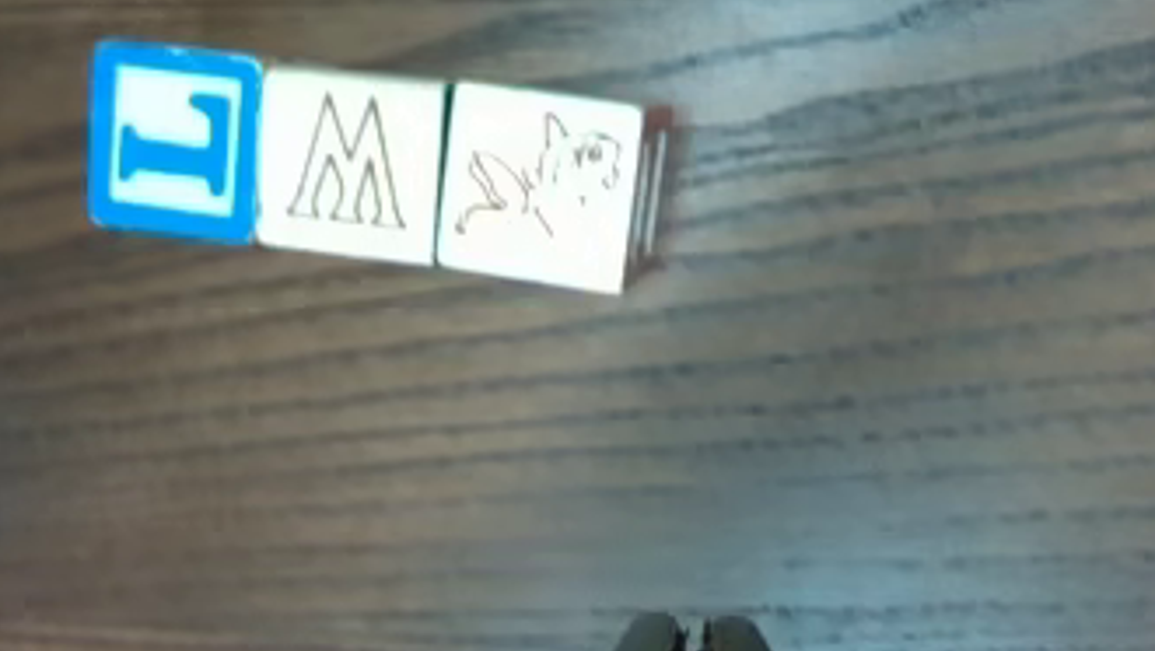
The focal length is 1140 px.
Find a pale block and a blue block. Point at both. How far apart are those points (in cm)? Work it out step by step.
Pale block: at (351, 124), depth ~ 18.0 cm
Blue block: at (173, 92), depth ~ 18.4 cm
Gap in the image plane ~ 3.1 cm
Depth gap = 18.4 - 18.0 = 0.4 cm
Straight-line distance = sqrt(gap in the image plane**2 + depth gap**2) = sqrt(3.1**2 + 0.4**2) = 3.1 cm
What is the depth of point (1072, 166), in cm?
19.5
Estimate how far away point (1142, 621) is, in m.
0.203
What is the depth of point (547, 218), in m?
0.178
